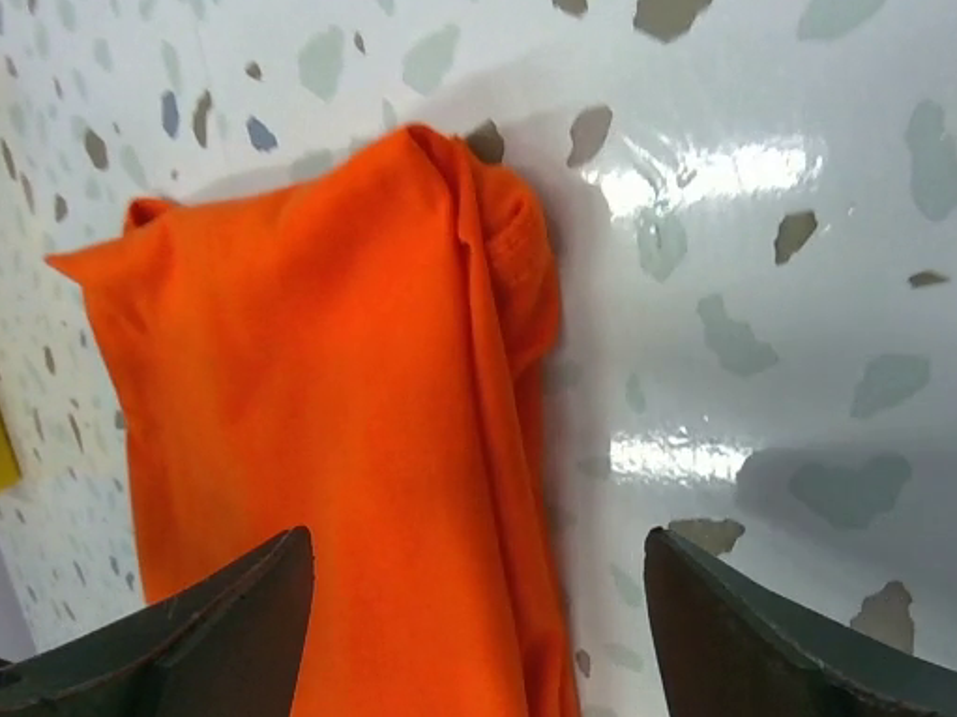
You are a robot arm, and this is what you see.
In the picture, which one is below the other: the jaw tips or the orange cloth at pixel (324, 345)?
The jaw tips appear below the orange cloth at pixel (324, 345) in the picture.
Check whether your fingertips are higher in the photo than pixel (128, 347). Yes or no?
No.
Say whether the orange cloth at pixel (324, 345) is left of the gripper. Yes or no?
yes
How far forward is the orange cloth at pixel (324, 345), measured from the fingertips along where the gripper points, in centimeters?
It's 6.9 cm.
